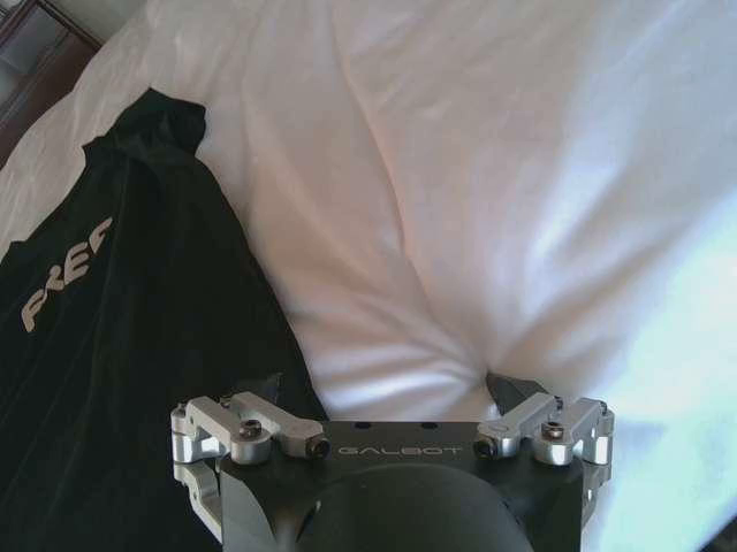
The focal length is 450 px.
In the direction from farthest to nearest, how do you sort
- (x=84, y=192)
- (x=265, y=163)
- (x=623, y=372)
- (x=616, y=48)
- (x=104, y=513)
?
(x=84, y=192)
(x=265, y=163)
(x=104, y=513)
(x=616, y=48)
(x=623, y=372)

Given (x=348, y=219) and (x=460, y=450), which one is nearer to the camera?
(x=460, y=450)

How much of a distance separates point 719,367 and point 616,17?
6.35 inches

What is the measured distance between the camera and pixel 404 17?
12.72 inches

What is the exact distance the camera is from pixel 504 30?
0.829 feet

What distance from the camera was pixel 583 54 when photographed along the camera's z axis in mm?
211

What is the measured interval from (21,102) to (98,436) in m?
3.002

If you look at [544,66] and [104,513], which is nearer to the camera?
[544,66]

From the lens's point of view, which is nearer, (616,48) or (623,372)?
(623,372)

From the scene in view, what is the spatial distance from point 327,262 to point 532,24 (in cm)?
17.1

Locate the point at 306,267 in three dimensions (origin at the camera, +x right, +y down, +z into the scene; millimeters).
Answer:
(-34, -7, 271)

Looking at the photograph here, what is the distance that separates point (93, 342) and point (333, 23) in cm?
33.9

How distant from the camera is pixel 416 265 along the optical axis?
227 millimetres

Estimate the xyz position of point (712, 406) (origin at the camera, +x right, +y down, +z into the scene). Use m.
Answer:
(0.124, 0.045, 0.159)

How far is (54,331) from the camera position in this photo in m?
0.435

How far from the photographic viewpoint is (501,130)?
0.734 ft

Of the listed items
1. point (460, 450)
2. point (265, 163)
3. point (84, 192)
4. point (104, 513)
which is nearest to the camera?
point (460, 450)

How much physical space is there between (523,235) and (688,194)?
0.061 meters

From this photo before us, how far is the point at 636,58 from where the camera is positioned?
19.4cm

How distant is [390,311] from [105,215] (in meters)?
0.411

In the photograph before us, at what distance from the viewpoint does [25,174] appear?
0.949 m

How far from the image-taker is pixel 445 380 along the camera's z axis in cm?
20.3

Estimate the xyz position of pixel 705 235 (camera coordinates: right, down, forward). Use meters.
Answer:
(0.123, -0.016, 0.161)
